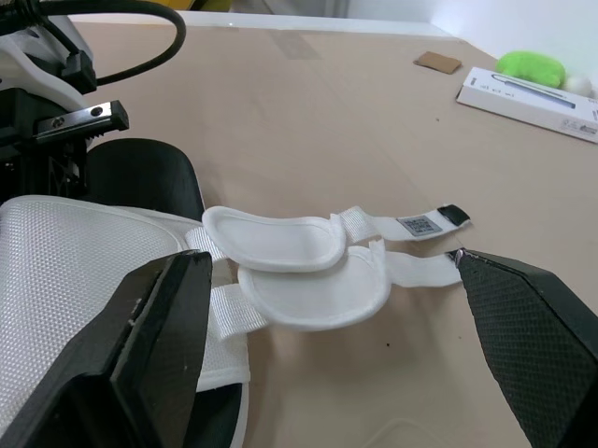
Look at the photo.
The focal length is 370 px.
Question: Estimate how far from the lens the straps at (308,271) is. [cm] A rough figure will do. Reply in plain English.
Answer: Looking through the camera, the straps at (308,271) is about 17 centimeters away.

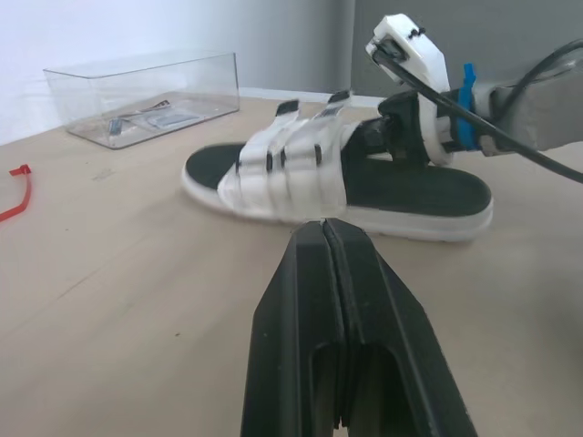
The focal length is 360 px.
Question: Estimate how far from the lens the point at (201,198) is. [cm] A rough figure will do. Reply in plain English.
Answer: Looking through the camera, the point at (201,198) is about 33 centimeters away.

